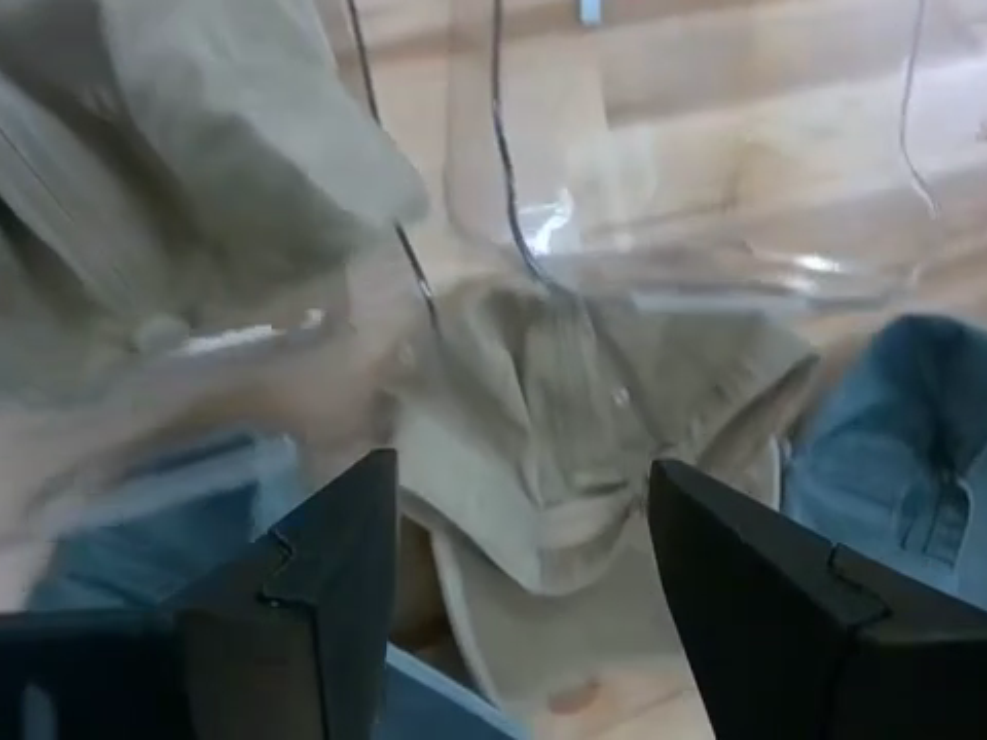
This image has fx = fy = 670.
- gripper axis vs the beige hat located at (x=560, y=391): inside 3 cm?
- no
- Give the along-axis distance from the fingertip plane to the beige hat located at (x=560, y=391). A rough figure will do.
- Around 8 in to go.
